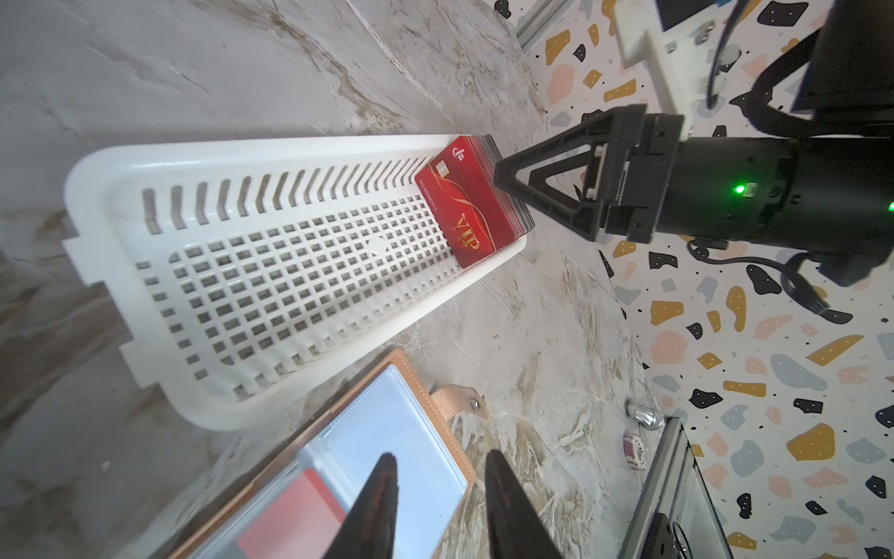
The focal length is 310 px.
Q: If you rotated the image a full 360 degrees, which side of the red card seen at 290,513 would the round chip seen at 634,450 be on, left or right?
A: right
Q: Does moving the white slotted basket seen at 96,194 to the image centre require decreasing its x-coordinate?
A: no
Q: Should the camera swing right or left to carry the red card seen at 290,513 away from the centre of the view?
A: right
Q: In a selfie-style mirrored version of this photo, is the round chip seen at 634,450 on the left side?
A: yes
